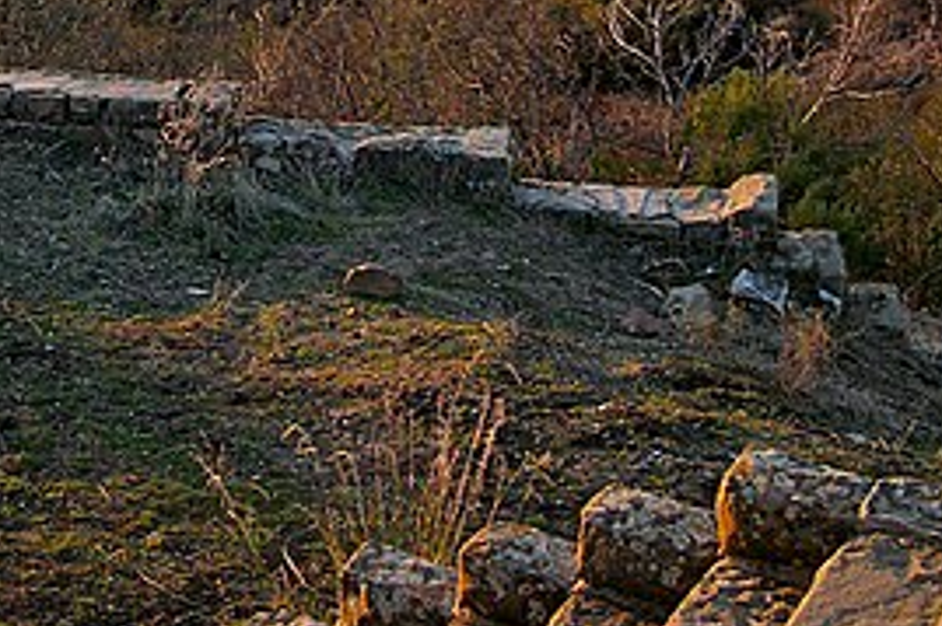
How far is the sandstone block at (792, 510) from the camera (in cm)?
341.6
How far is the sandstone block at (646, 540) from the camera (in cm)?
345.7
